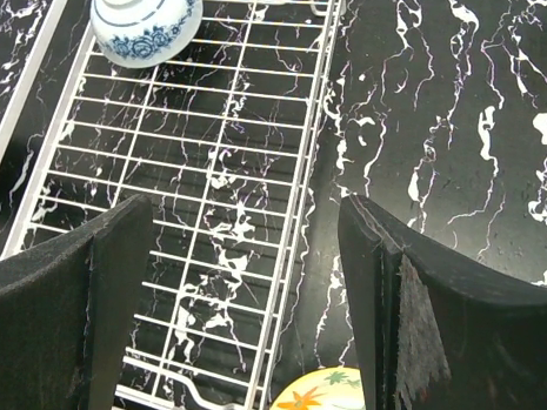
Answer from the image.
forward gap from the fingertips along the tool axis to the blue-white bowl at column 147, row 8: 0.29 m
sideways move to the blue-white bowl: left 0.10 m
